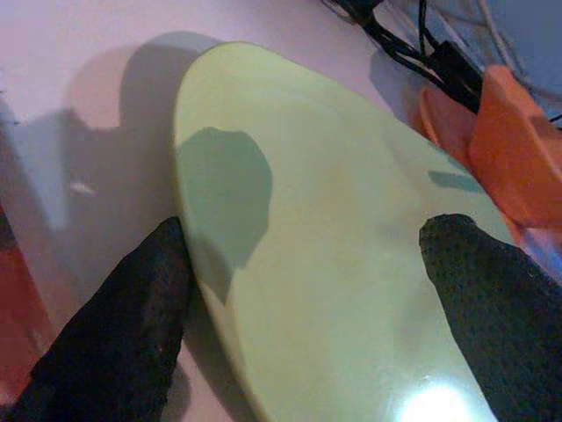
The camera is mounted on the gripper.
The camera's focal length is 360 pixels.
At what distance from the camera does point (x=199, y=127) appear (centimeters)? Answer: About 11.5 centimeters from the camera.
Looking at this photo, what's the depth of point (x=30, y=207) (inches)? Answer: About 3.6 inches from the camera.
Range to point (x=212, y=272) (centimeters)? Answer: Its depth is about 8.7 centimeters.
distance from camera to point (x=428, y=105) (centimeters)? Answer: I'd say 27.8 centimeters.
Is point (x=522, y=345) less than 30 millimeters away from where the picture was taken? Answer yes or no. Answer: no
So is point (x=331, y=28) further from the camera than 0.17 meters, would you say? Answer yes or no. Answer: yes
